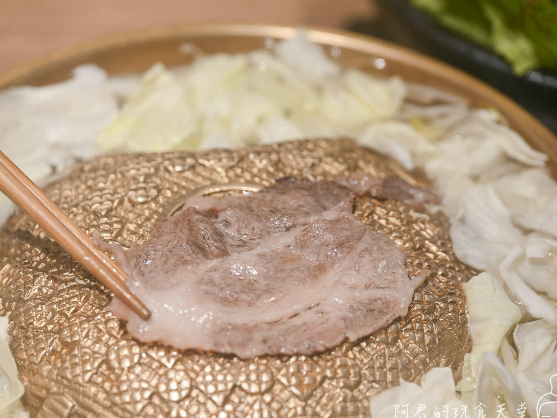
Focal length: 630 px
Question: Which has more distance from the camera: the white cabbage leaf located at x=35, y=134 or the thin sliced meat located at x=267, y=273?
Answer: the white cabbage leaf

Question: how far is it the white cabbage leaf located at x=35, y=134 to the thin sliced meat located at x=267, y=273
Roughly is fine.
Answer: about 15 centimetres

